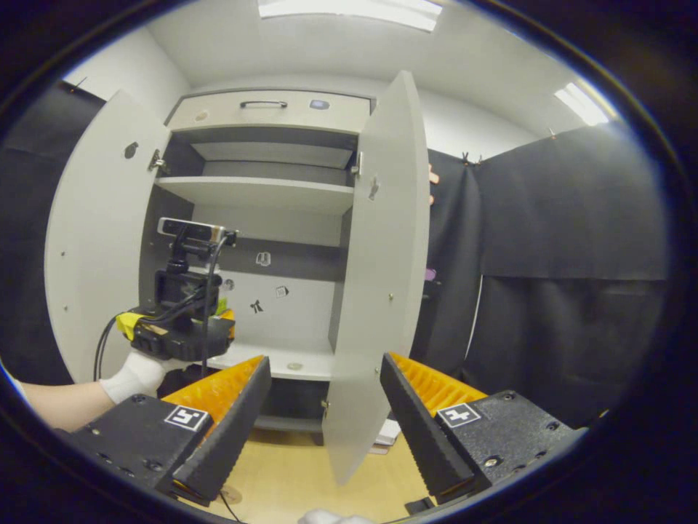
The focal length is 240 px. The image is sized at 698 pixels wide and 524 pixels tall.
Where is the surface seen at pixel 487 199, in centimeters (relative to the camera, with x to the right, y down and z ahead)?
(73.3, -36.9, 101.8)

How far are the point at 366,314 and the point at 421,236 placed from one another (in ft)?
0.491

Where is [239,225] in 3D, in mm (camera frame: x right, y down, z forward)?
(-311, -123, 609)

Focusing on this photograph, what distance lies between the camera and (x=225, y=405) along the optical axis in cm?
7.5

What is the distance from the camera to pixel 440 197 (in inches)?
40.53

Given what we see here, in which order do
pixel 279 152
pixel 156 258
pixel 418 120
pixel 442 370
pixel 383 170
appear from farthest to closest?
pixel 442 370, pixel 279 152, pixel 156 258, pixel 383 170, pixel 418 120

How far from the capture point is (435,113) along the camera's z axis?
109.3 centimetres

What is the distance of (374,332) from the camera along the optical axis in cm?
26.5

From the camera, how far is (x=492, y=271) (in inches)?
38.05

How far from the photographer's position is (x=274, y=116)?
1.417 ft

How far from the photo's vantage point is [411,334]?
0.199 m

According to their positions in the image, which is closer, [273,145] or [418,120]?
[418,120]

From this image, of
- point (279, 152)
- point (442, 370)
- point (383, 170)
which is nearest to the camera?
point (383, 170)

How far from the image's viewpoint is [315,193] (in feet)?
1.595

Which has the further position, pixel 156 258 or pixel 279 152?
pixel 279 152

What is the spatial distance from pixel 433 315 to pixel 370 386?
0.856 meters

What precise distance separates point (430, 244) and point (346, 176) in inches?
21.18

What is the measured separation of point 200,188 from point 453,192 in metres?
1.079

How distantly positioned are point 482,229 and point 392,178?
3.303 ft

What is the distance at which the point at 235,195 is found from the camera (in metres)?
0.510

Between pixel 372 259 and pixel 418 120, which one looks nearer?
pixel 418 120

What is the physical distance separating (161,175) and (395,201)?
21.34 inches

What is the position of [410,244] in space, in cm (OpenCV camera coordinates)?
(5.7, -1.8, 20.8)
